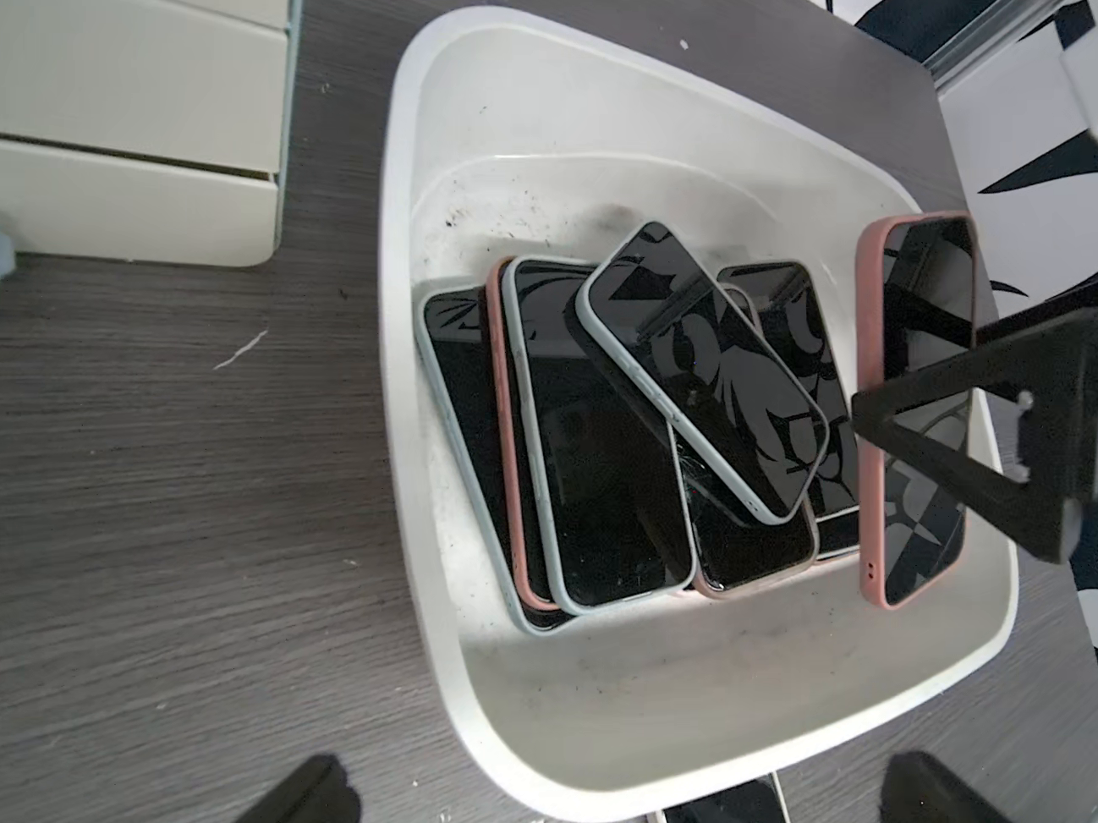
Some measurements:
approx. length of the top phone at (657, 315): 153 millimeters.
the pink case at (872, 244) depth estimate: 201 millimeters.
